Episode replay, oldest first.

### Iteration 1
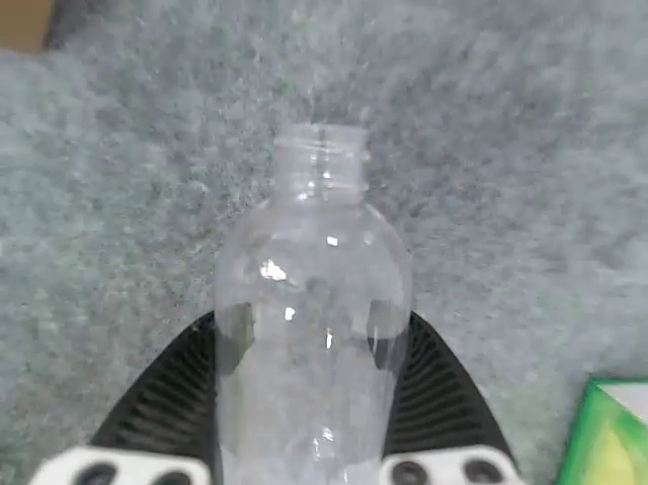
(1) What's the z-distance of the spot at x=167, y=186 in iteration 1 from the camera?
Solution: Its depth is about 6.8 inches.

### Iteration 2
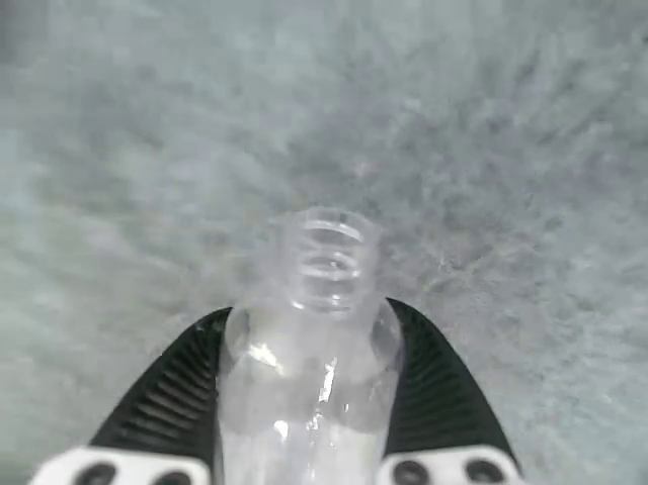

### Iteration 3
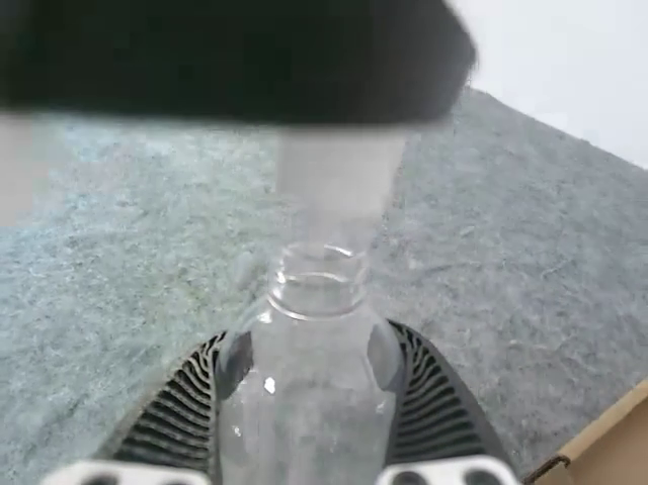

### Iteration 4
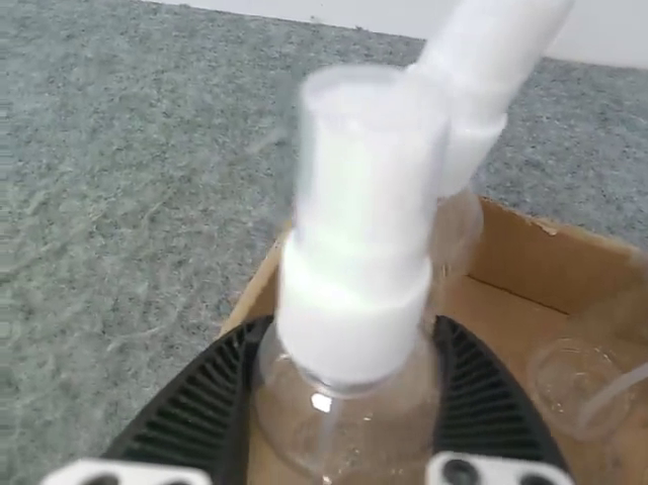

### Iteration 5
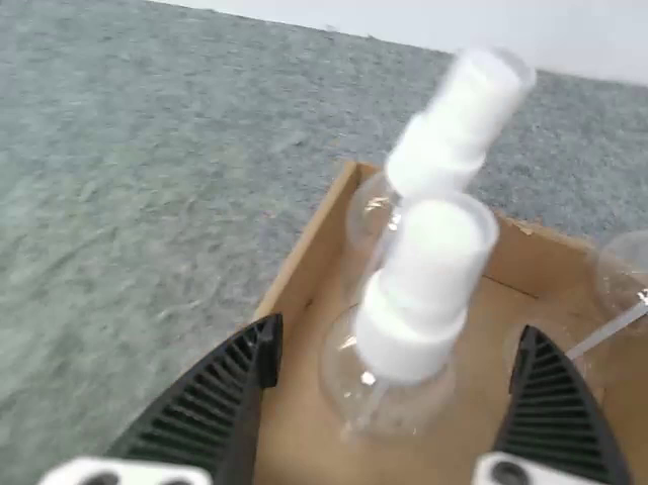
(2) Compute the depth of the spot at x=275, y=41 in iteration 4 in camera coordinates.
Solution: Maybe 15.5 inches.
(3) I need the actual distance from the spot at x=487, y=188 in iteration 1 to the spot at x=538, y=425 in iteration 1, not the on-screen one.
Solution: Approximately 5.0 inches.
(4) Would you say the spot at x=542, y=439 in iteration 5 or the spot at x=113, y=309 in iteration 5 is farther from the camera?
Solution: The spot at x=113, y=309 in iteration 5 is more distant.
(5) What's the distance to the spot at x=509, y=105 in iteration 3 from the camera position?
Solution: Estimated at 16.5 inches.
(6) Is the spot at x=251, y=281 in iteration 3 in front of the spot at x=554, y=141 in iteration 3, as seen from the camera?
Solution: Yes
